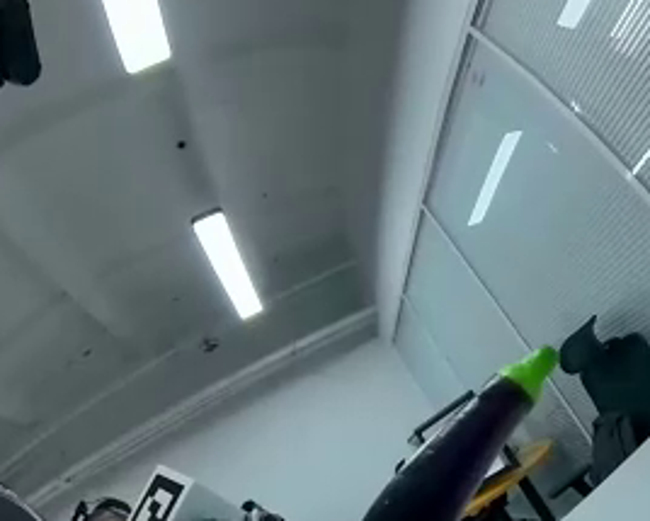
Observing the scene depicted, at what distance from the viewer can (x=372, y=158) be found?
3.09 meters

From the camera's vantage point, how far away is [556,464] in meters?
1.83

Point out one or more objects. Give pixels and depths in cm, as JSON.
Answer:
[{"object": "eggplant", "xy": [449, 461], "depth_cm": 14.1}]

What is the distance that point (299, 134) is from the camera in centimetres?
353.0

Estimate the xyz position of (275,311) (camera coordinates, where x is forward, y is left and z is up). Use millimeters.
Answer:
(4691, 606, -595)

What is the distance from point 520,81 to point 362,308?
3.74 metres

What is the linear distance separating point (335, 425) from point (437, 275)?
2.39 metres

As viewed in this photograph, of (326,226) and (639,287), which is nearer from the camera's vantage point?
(639,287)

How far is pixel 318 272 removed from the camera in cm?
492.9

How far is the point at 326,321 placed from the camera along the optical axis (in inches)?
202.52

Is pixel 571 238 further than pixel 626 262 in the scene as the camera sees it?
Yes

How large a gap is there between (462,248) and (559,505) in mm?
1897

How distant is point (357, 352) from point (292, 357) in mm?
820

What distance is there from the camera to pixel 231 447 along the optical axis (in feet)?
13.68

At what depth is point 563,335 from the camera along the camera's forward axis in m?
1.51

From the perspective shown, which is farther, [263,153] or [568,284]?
[263,153]

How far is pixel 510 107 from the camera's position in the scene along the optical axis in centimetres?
150.3

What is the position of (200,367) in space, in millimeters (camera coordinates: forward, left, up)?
(4830, 1637, -1261)
